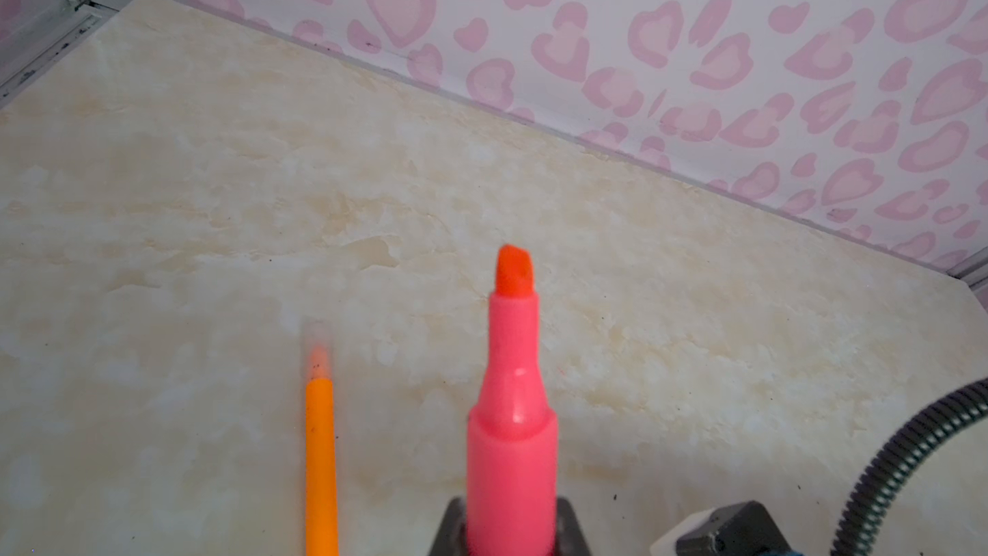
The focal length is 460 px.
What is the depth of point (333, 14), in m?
0.485
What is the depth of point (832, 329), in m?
0.509
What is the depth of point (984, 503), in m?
0.435
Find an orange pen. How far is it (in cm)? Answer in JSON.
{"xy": [320, 441], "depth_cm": 25.9}
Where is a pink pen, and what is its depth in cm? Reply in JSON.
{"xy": [512, 418], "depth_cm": 6.9}
